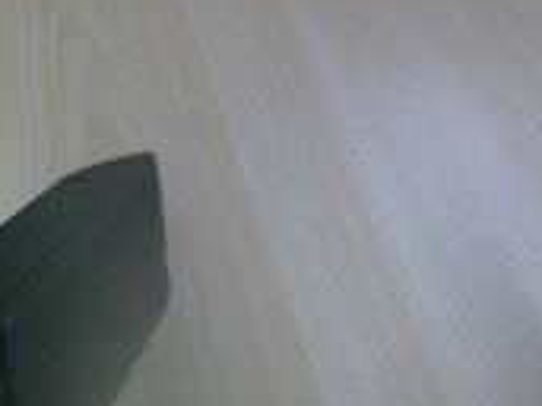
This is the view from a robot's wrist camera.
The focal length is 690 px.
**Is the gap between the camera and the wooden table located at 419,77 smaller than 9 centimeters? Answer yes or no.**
No.

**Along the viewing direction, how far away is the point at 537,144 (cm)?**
18.4

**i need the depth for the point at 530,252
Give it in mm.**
174

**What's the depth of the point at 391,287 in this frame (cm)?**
18.0

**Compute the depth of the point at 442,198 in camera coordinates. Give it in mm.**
186

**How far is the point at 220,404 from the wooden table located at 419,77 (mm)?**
105

